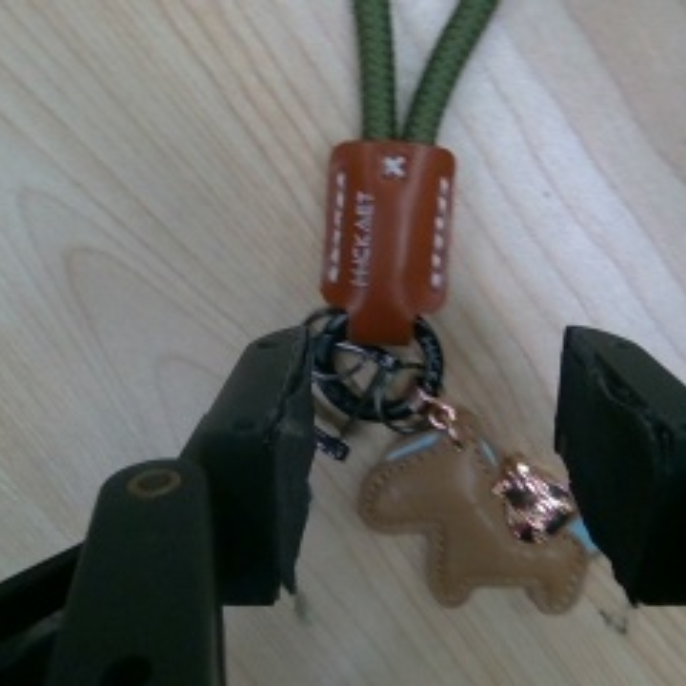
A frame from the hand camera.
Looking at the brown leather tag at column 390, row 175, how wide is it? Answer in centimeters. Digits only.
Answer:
2.4
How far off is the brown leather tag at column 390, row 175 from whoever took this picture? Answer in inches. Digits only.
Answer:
4.6
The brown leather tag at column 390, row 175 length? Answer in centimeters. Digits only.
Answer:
4.0
